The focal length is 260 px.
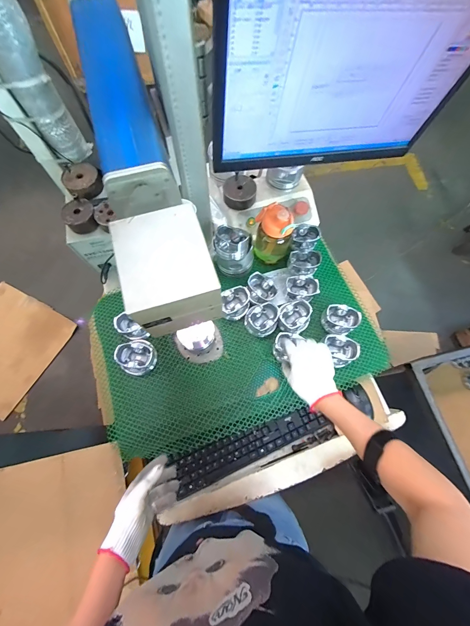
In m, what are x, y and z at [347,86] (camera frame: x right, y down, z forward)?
(0.184, -0.371, 0.424)

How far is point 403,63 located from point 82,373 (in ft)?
5.335

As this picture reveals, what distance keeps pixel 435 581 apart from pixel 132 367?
54.6 centimetres

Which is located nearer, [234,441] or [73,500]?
[234,441]

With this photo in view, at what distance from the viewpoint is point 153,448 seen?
578 mm

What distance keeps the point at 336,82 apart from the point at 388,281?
1580 mm

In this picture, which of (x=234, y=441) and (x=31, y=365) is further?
(x=31, y=365)

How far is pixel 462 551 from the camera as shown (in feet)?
0.829

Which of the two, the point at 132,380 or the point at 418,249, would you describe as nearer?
the point at 132,380

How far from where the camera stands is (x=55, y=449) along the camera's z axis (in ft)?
1.538

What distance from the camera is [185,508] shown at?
588 mm

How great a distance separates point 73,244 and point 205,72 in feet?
1.461

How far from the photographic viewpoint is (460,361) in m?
1.129

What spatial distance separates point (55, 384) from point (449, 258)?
7.621 ft

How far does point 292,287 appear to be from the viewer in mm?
684

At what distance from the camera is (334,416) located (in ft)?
1.414

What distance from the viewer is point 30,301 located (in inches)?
56.92

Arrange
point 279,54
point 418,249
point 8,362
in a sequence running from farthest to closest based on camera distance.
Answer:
1. point 418,249
2. point 8,362
3. point 279,54

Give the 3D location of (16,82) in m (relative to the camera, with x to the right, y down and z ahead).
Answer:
(-0.438, -0.464, 0.520)

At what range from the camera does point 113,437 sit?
57.2 centimetres

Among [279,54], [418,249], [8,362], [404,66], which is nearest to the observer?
[279,54]

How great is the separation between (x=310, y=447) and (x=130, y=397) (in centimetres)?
45.1

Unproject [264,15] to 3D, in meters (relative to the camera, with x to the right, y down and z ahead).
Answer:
(0.037, -0.373, 0.324)
